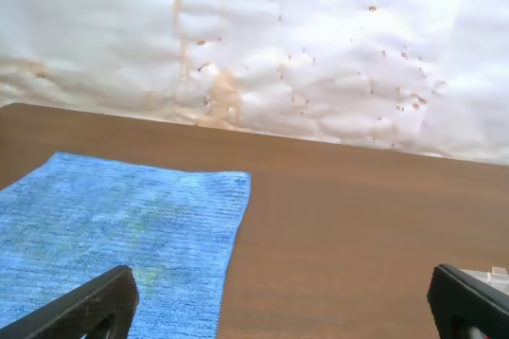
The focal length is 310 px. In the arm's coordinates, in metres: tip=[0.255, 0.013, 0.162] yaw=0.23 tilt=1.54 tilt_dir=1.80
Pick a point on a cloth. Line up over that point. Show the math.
Cloth: pixel (102, 238)
Where the gripper would land: below the picture
Offset right in the picture ≈ -0.179 m
Offset up in the picture ≈ 0.173 m
Picture right, in the arm's axes = (cos(yaw), sin(yaw)) = (cos(0.23), sin(0.23)) = (0.974, 0.228)
Picture up, in the arm's axes = (-sin(yaw), cos(yaw)) = (-0.228, 0.974)
Move = offset right × picture right + offset up × picture up = -0.179 × (0.974, 0.228) + 0.173 × (-0.228, 0.974) = (-0.214, 0.128) m
Goal = tip + move = (0.255, 0.013) + (-0.214, 0.128) = (0.041, 0.141) m
Length of the move = √((-0.214)² + 0.128²) = 0.249 m
Already lined up (within 0.02 m)? 0.249 ≥ 0.02, so no
